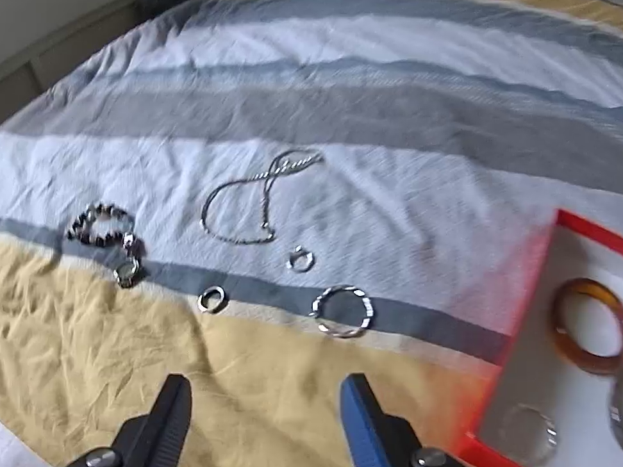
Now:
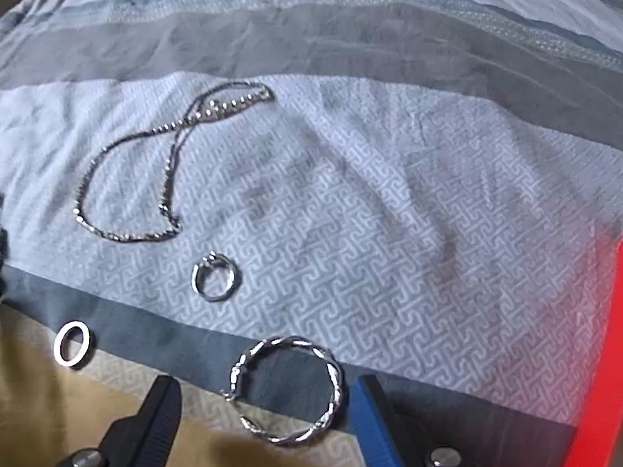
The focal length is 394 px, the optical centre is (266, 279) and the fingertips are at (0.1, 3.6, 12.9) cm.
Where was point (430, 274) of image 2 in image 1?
[417, 255]
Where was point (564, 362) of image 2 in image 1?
[501, 301]
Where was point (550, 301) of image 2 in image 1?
[491, 269]
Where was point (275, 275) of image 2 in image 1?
[334, 257]
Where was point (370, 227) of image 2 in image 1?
[384, 233]
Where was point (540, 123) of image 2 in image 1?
[498, 168]
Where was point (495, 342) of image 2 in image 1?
[454, 287]
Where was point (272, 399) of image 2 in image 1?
[336, 315]
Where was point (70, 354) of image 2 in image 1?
[209, 305]
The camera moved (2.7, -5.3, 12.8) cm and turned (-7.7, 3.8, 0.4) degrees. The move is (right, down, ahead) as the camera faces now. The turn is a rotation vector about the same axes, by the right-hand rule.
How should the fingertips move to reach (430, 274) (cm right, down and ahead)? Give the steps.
In image 1: (417, 255)
Lens distortion: small
Corrected for the turn = (417, 255) rotated by (7.7, -3.8, -0.4) degrees = (390, 201)
Parallax in y = 201 - 274 = -73 px
Pixels from centre = 201 - 279 = -78 px
Depth = (focal length * move down - pixels from centre * move ahead) / parallax = (394 * (-5.3) - (-78) * 12.8) / (-73) = (-2088.2 - (-998.4)) / (-73) = -1089.8 / (-73) = 14.9 cm
Right of the camera: about 6.6 cm
Down from the camera: about -0.2 cm
From the fingertips = (right, down, depth) - fingertips = (6.6, -0.2, 14.9) - (0.1, 3.6, 12.9) = (6.5, -3.8, 2.0) cm
Would closing now pinch that exact spot? no
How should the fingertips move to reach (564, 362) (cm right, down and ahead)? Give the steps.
In image 1: (501, 301)
Lens distortion: too large to triangulate
Estimated depth: about 12.4 cm
Right of the camera: about 12.1 cm
Down from the camera: about 3.4 cm
From the fingertips = (right, down, depth) - fingertips = (12.1, 3.4, 12.4) - (0.1, 3.6, 12.9) = (12.0, -0.2, -0.5) cm
Would closing now pinch that exact spot? no
